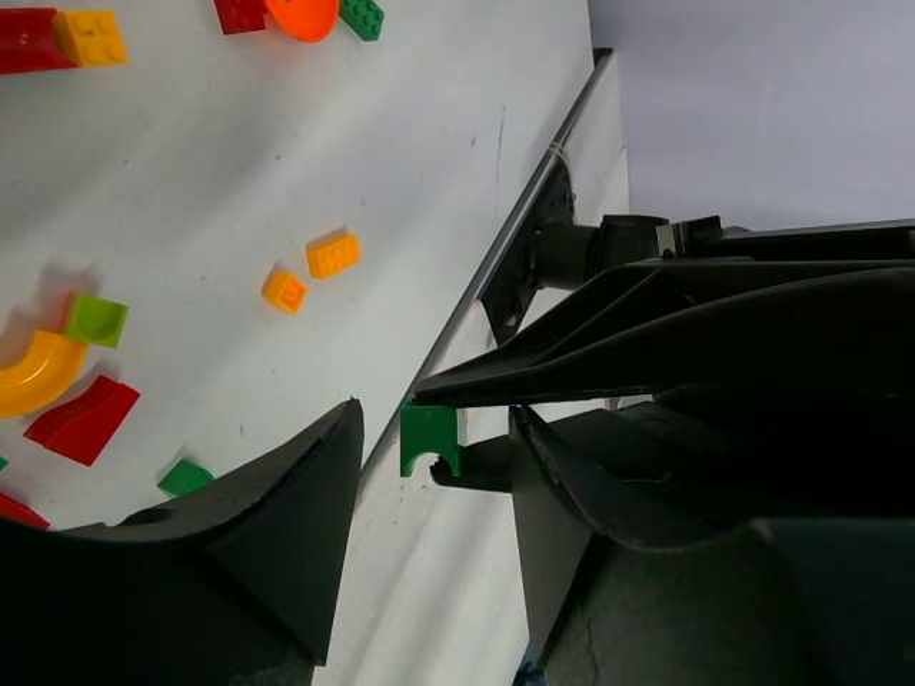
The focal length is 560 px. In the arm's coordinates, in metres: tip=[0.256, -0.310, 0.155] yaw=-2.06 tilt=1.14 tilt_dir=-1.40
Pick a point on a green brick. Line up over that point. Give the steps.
Green brick: at (96, 320)
Going straight down, the gripper lands at: (423, 410)
Error right in the image ≈ -0.019 m
Error up in the image ≈ 0.012 m
Image right, in the arm's axes = (cos(yaw), sin(yaw)) = (cos(-2.06), sin(-2.06)) = (-0.470, -0.883)
Image up, in the arm's axes = (-sin(yaw), cos(yaw)) = (0.883, -0.470)
Move = error right × image right + error up × image up = -0.019 × (-0.470, -0.883) + 0.012 × (0.883, -0.470) = (0.020, 0.011) m
Goal = tip + move = (0.256, -0.310) + (0.020, 0.011) = (0.276, -0.299) m
Length of the move = √(0.020² + 0.011²) = 0.023 m
Lined up already (within 0.02 m)? 0.023 ≥ 0.02, so no
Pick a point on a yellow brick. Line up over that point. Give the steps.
Yellow brick: at (335, 253)
Going straight down, the gripper lands at: (423, 410)
Error right in the image ≈ 0.115 m (measured parallel to the ground, though from here the point appears left of the landing spot)
Error up in the image ≈ 0.020 m
Image right, in the arm's axes = (cos(yaw), sin(yaw)) = (cos(-2.06), sin(-2.06)) = (-0.470, -0.883)
Image up, in the arm's axes = (-sin(yaw), cos(yaw)) = (0.883, -0.470)
Move = error right × image right + error up × image up = 0.115 × (-0.470, -0.883) + 0.020 × (0.883, -0.470) = (-0.036, -0.111) m
Goal = tip + move = (0.256, -0.310) + (-0.036, -0.111) = (0.220, -0.421) m
Length of the move = √((-0.036)² + (-0.111)²) = 0.117 m
Lined up already (within 0.02 m)? 0.117 ≥ 0.02, so no
